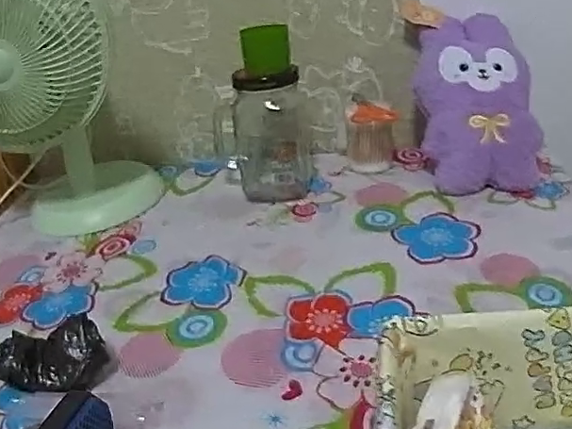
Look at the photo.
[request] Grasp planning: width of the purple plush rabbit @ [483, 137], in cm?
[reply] 12.1
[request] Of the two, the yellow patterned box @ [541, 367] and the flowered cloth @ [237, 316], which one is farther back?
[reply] flowered cloth
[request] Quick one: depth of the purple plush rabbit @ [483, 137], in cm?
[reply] 60.4
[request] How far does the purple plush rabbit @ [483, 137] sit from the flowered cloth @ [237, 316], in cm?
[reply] 32.2
